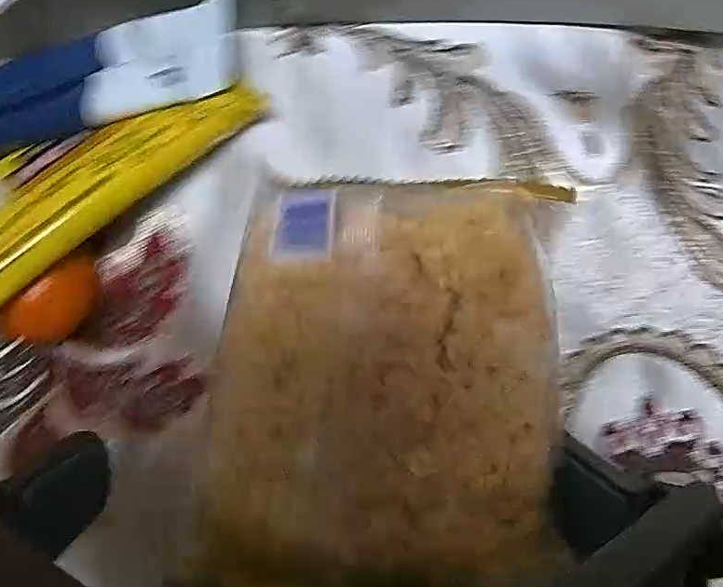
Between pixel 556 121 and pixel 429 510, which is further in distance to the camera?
pixel 556 121

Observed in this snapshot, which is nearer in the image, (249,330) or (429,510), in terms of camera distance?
(429,510)

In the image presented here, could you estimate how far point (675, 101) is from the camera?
7.54 inches

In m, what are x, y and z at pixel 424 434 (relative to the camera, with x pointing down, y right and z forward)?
(0.026, 0.012, 0.128)

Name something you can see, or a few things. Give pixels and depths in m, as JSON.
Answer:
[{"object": "small orange ball", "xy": [51, 299], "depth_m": 0.173}, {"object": "tan cracker pack", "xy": [387, 377], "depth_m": 0.136}]

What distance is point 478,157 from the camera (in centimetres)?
18.2

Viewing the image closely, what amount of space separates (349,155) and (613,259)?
75mm

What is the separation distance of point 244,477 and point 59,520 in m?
0.036

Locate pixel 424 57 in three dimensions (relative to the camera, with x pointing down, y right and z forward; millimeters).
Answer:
(-70, 19, 200)

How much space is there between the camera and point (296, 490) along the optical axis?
0.405 feet

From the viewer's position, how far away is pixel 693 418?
0.478 feet

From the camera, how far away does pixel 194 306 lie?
0.183 m

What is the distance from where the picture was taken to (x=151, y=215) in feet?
0.632

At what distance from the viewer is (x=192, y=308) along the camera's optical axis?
0.598ft

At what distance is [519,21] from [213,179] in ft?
0.354

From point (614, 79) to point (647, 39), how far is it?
0.085ft

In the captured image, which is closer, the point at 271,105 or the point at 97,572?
the point at 97,572

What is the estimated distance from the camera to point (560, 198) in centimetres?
17.6
